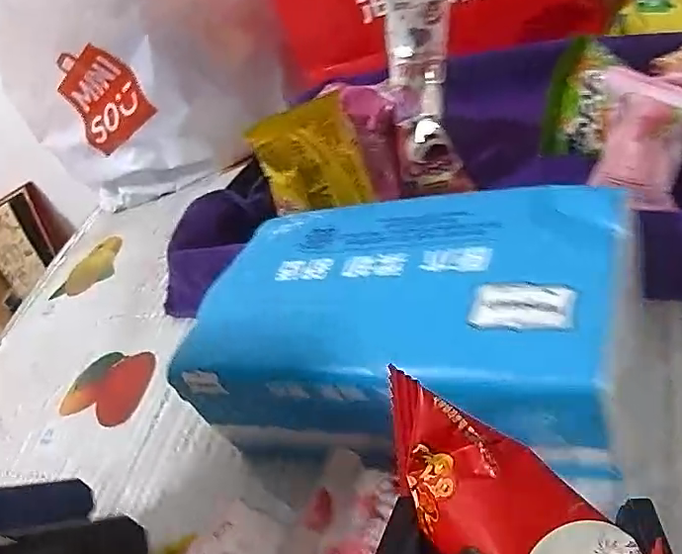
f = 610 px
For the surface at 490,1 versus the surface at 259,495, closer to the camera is the surface at 259,495.
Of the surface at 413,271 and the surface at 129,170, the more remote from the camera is the surface at 129,170.
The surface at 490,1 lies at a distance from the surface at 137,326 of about 30 centimetres.
